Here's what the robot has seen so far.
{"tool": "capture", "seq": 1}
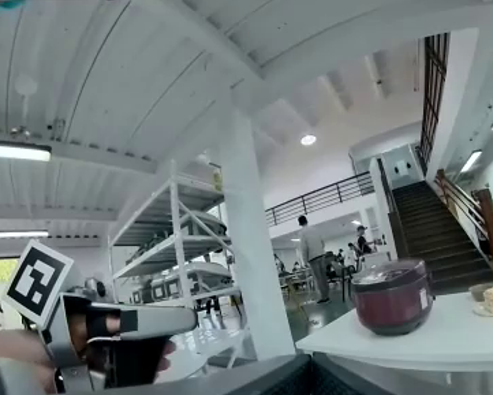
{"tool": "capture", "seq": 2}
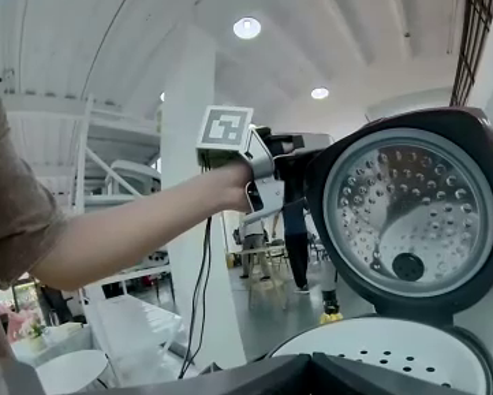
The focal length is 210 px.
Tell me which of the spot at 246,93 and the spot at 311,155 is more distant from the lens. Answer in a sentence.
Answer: The spot at 246,93 is deeper.
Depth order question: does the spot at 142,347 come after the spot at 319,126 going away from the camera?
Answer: No.
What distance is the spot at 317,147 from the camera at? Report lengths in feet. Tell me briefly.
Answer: Close to 0.9 feet.
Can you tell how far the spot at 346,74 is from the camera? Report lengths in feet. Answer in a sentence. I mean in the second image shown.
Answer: I'd say 21.9 feet.
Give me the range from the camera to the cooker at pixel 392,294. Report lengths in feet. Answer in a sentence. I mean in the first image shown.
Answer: I'd say 1.5 feet.
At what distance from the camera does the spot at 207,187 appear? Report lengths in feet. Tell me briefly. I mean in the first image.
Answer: Depth: 6.4 feet.
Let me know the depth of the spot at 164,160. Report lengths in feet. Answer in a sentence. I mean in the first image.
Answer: I'd say 9.7 feet.
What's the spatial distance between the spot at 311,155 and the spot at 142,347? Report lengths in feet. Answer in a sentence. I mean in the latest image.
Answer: I get 4.3 feet.
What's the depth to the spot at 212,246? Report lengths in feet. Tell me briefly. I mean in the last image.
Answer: Depth: 4.0 feet.
